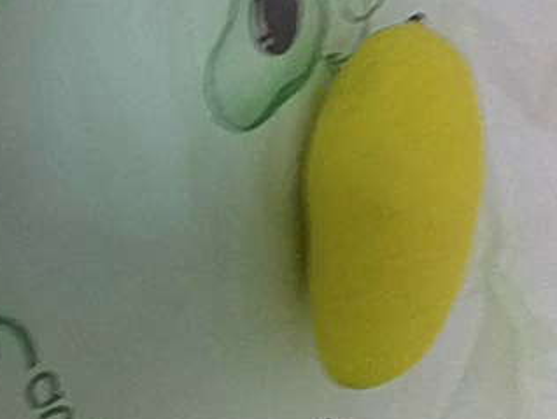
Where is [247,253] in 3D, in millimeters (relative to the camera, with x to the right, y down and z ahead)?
(-9, 13, 178)

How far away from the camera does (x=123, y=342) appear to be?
0.145 meters

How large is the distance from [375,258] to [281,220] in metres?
0.032

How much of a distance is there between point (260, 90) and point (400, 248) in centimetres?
6.7

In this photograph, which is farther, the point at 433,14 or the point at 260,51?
the point at 433,14

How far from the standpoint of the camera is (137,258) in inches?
5.63

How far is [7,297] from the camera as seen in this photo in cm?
11.6

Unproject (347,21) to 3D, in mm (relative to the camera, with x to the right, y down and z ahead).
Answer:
(24, -64, 198)

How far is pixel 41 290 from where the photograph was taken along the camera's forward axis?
0.401 feet

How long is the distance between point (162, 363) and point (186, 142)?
0.196 feet

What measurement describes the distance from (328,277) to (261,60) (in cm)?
7.2

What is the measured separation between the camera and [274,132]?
177 mm

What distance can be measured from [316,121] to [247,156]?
3.4cm

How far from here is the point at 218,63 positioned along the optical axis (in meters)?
0.152

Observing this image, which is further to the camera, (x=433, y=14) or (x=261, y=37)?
(x=433, y=14)

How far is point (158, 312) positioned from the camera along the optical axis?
0.499ft

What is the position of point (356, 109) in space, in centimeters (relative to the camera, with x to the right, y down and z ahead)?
(2.5, -3.1, 18.7)

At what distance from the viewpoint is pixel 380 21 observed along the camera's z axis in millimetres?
217

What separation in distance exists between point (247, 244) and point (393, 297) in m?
0.052

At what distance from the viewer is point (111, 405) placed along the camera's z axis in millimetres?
145
